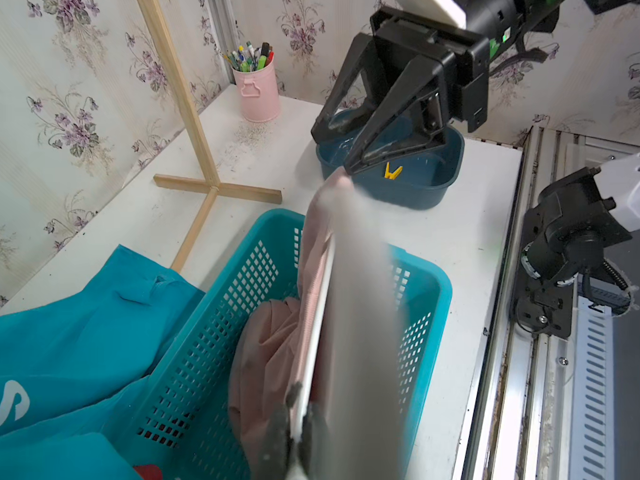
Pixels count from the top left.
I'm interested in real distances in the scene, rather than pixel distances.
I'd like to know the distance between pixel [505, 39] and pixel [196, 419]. Roughly 476 millimetres in a straight line.
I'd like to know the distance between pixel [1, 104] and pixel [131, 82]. Roughly 233 millimetres in a straight line.
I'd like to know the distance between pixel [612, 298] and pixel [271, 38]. Roughly 815 millimetres in a straight line.
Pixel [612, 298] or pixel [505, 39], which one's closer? Pixel [505, 39], it seems.
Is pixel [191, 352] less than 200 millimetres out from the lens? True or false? false
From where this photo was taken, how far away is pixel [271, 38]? About 780 millimetres from the camera.
